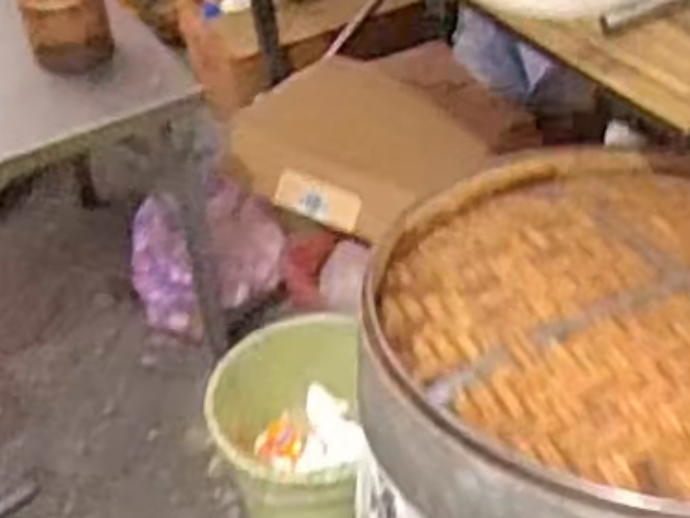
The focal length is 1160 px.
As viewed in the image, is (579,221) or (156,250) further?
(156,250)

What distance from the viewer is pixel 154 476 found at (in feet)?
5.21

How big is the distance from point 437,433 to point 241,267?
0.99m

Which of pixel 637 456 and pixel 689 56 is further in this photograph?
pixel 689 56

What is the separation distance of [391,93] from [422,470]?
971mm

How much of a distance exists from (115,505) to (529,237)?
0.84 m

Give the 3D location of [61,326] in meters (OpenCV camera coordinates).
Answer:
(-0.426, 0.102, 1.814)

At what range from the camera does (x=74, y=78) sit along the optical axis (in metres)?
1.47

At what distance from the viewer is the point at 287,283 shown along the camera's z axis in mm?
1709

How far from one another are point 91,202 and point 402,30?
0.60 meters

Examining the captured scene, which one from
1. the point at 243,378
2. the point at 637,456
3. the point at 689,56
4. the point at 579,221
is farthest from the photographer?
the point at 243,378

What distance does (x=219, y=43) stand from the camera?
203.0cm

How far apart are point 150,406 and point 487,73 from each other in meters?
0.74

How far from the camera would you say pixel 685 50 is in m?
1.06

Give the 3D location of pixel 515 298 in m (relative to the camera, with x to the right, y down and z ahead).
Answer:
(0.128, 0.030, 0.866)

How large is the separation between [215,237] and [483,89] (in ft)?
1.61

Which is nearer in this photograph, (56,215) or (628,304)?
(628,304)

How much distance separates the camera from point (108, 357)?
1768 millimetres

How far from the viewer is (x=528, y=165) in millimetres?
1094

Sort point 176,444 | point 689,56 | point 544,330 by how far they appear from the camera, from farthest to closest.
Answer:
point 176,444 > point 689,56 > point 544,330

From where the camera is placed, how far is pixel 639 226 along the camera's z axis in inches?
35.96

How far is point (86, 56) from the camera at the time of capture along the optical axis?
1.44 m

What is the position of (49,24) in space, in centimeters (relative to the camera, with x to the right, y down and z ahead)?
(-34.6, -27.6, 140.3)
